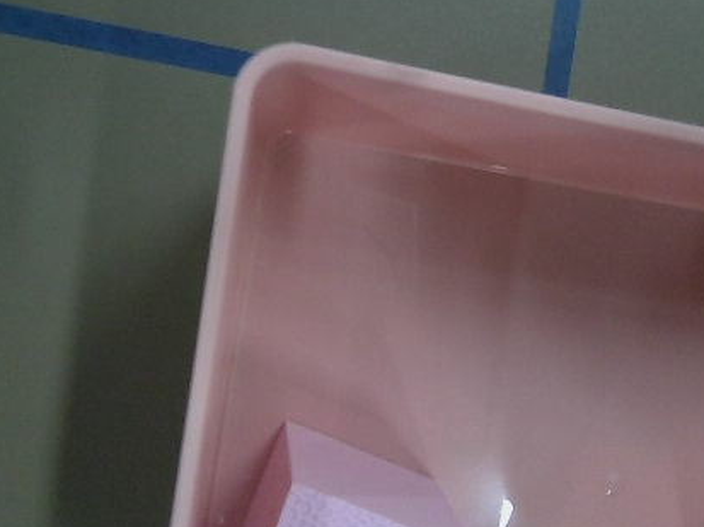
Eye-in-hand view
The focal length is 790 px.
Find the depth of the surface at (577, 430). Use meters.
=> 0.319 m
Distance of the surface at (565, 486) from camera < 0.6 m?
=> yes
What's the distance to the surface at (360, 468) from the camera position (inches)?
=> 11.3 in
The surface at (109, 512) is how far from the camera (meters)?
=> 0.301 m
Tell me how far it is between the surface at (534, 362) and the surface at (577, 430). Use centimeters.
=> 3.3 cm
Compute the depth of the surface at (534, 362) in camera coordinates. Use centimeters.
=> 31.5 cm
